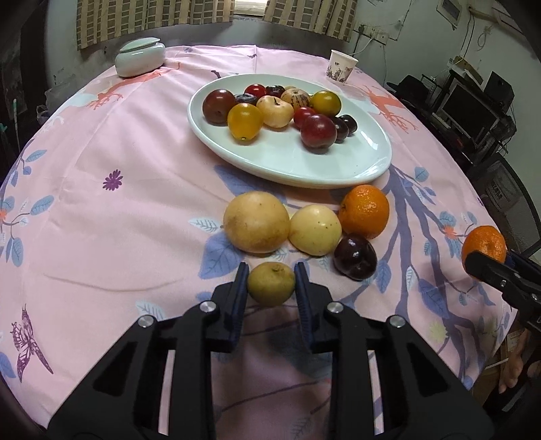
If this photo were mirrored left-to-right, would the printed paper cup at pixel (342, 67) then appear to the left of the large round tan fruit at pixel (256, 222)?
yes
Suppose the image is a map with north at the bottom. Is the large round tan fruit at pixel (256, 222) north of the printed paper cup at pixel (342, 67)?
yes
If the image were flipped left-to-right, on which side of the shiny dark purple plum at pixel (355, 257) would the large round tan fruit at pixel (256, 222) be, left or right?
right
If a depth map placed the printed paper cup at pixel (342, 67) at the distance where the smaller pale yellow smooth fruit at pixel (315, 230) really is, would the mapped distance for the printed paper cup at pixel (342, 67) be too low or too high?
too low
